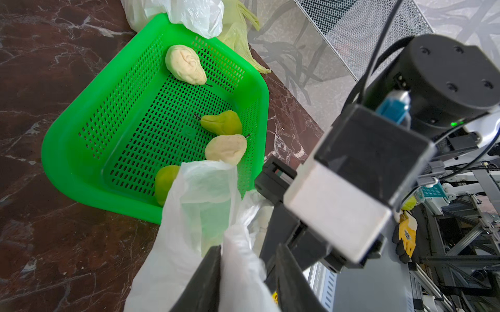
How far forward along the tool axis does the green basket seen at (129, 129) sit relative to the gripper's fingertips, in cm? 23.4
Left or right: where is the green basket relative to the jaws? left
